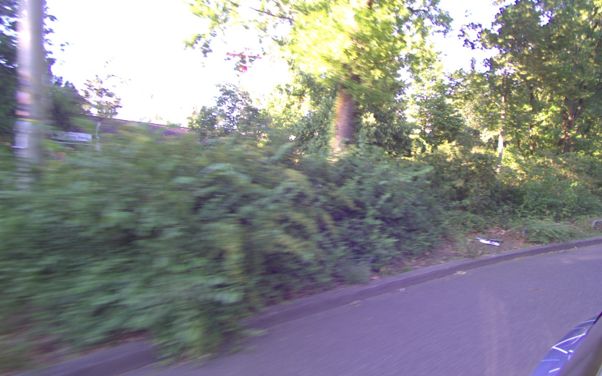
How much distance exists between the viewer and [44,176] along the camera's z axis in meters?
3.67

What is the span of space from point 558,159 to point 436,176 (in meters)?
7.71

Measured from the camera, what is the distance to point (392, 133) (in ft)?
71.5

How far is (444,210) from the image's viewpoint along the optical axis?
7557 millimetres

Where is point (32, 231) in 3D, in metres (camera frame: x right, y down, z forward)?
(-2.55, 0.40, 3.15)

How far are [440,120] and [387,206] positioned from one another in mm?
27377

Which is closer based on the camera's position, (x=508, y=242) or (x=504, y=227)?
(x=508, y=242)

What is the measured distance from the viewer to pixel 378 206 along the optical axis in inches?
209

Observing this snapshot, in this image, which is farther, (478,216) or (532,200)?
(532,200)

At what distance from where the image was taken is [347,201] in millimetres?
5279

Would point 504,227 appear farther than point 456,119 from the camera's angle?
No

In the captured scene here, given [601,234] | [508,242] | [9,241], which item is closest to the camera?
[9,241]

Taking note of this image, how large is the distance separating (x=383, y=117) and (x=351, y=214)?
59.8 feet

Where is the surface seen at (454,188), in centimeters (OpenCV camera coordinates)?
(387, 1, 867)

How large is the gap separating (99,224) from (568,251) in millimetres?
8696

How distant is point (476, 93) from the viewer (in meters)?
11.2

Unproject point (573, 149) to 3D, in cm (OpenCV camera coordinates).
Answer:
(1161, -160, 1477)

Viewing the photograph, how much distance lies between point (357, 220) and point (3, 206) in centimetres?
427

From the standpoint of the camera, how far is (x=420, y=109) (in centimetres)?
2996

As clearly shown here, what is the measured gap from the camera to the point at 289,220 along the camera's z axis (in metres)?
4.63

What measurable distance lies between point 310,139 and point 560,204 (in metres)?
9.88

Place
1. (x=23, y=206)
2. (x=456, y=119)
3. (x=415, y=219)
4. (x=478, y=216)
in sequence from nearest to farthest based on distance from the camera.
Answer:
(x=23, y=206)
(x=415, y=219)
(x=478, y=216)
(x=456, y=119)

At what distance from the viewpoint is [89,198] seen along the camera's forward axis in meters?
3.20
